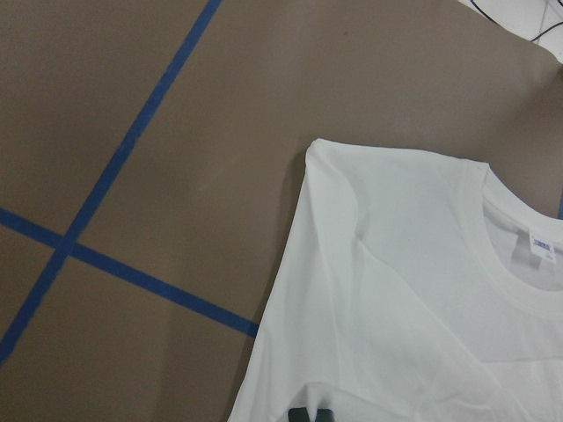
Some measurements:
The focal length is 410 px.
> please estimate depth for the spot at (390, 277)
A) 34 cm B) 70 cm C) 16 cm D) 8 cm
A
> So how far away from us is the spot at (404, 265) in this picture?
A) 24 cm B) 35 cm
B
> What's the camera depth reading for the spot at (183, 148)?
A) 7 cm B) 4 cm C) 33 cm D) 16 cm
C
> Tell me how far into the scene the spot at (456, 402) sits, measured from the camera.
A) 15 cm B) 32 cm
B
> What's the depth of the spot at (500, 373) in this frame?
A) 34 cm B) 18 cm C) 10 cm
A
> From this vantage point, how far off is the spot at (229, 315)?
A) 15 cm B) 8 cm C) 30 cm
C
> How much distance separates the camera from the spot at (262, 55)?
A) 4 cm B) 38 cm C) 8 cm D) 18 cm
B
